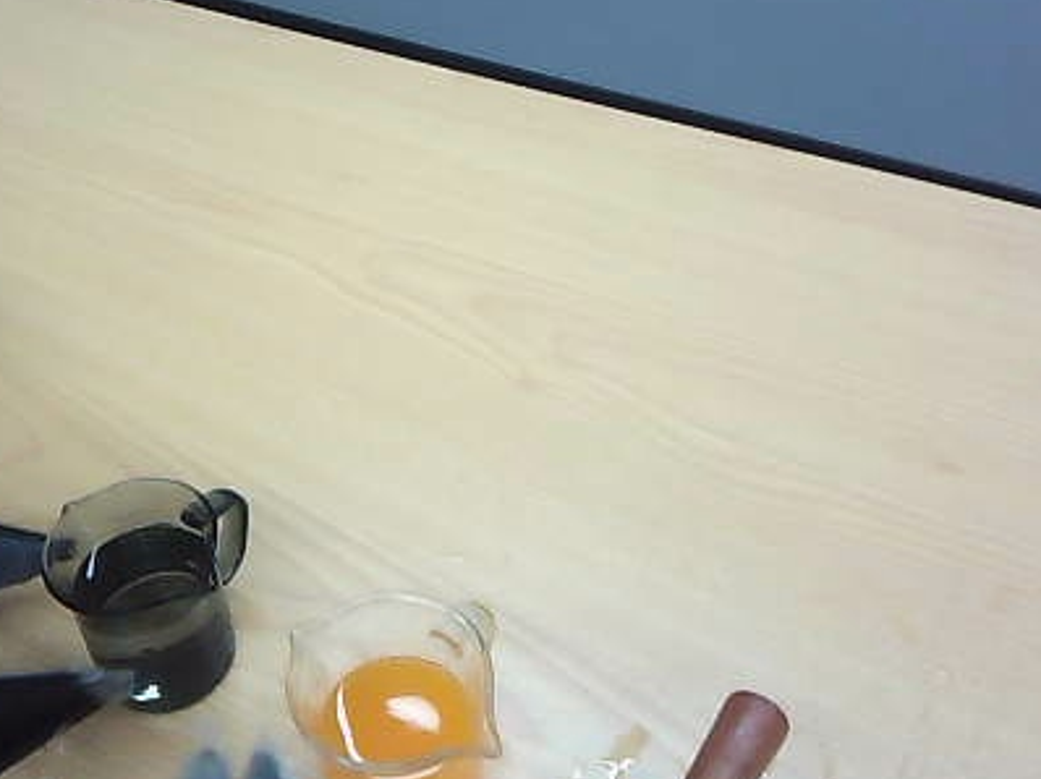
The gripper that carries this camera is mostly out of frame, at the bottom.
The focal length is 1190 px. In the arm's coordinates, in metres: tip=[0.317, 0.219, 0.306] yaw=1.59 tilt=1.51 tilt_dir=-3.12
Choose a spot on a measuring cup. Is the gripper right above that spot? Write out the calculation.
Measuring cup: pixel (393, 675)
Going straight down, the gripper lands: below the picture
Gap right in the picture ≈ -0.003 m
Gap up in the picture ≈ 0.178 m
Picture right, in the arm's axes = (cos(yaw), sin(yaw)) = (cos(1.59), sin(1.59)) = (-0.019, 1.000)
Picture up, in the arm's axes = (-sin(yaw), cos(yaw)) = (-1.000, -0.019)
Move = gap right * picture right + gap up * picture up = -0.003 * (-0.019, 1.000) + 0.178 * (-1.000, -0.019) = (-0.178, -0.006) m
Goal = tip + move = (0.317, 0.219) + (-0.178, -0.006) = (0.139, 0.213) m
Length of the move = sqrt((-0.178)^2 + (-0.006)^2) = 0.178 m
Lined up (within 0.02 m)? 0.178 >= 0.02, so no
